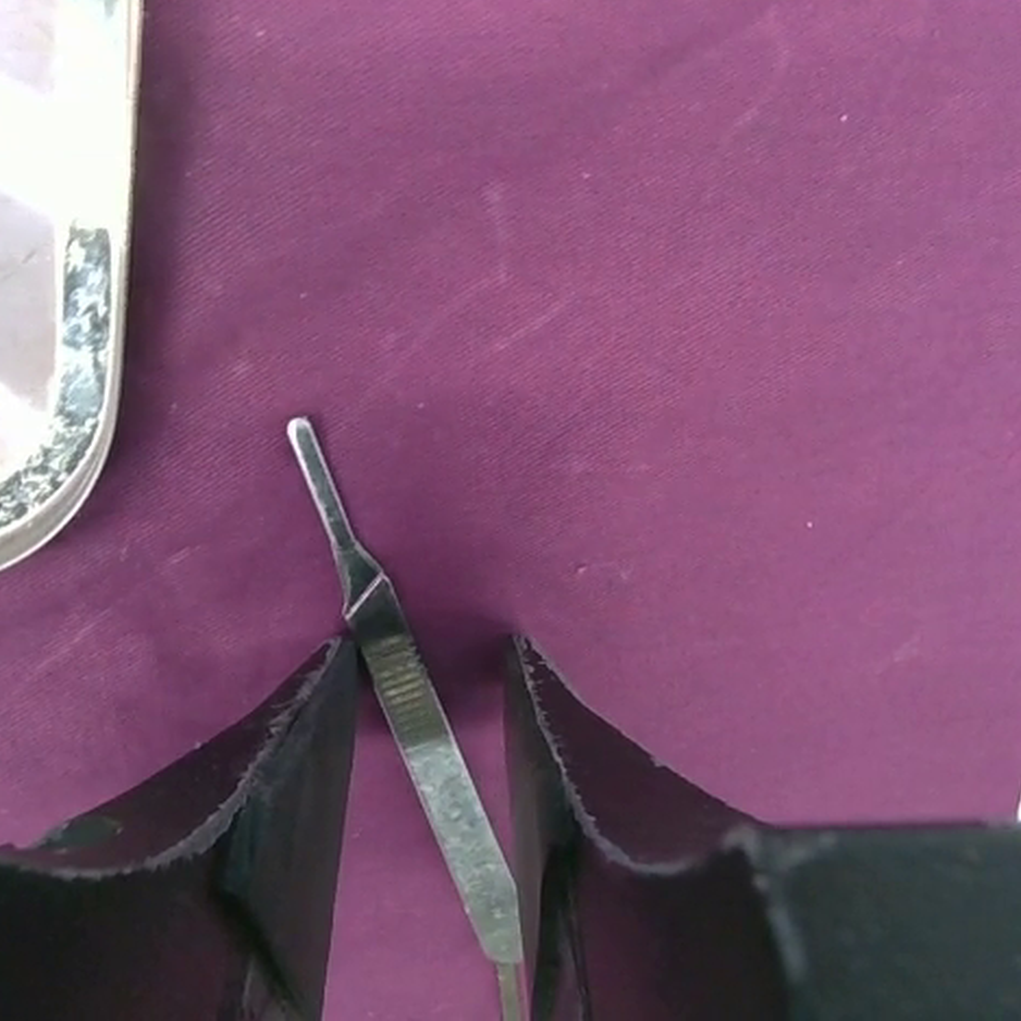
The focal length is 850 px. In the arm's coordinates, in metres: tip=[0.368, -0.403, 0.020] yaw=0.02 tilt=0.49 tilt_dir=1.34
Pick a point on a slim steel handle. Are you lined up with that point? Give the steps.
Slim steel handle: pixel (403, 695)
Spot straight below the gripper: (430, 641)
Gap right in the image ~ -0.005 m
Gap up in the image ~ -0.009 m
Image right, in the arm's axes = (cos(yaw), sin(yaw)) = (cos(0.02), sin(0.02)) = (1.000, 0.020)
Image up, in the arm's axes = (-sin(yaw), cos(yaw)) = (-0.020, 1.000)
Move = gap right * image right + gap up * image up = -0.005 * (1.000, 0.020) + (-0.009) * (-0.020, 1.000) = (-0.005, -0.009) m
Target = tip + move = (0.368, -0.403) + (-0.005, -0.009) = (0.363, -0.412) m
Distance to move = sqrt((-0.005)**2 + (-0.009)**2) = 0.010 m
Lined up (within 0.02 m)? 0.010 < 0.02, so yes
